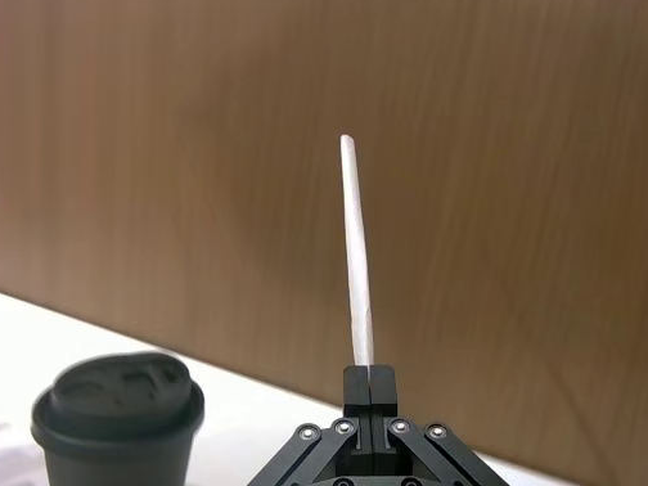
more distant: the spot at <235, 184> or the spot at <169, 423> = spot at <235, 184>
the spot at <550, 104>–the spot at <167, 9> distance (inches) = 13.9
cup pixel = <104, 481>
